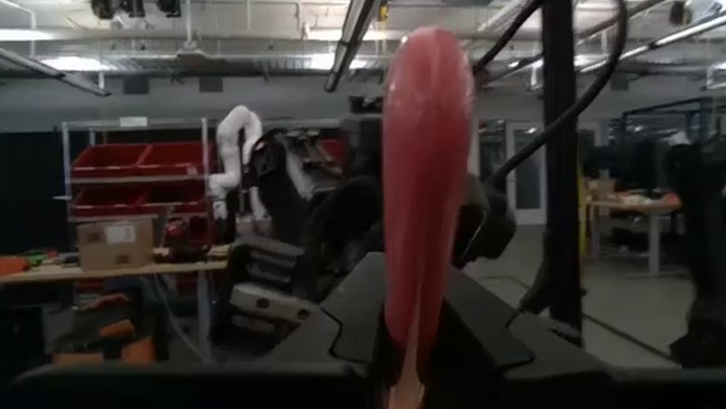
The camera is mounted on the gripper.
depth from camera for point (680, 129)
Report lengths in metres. 4.84
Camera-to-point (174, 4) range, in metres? 4.19
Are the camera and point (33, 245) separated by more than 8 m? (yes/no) no
